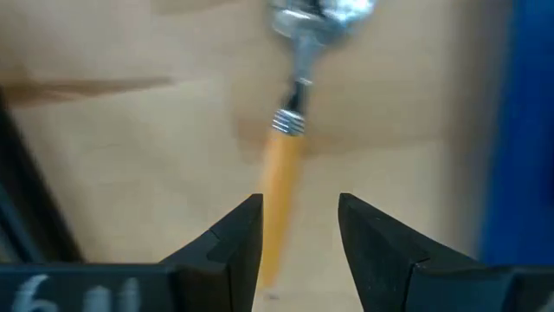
The distance from the fingertips to the spoon located at <285, 165> is 3 cm.
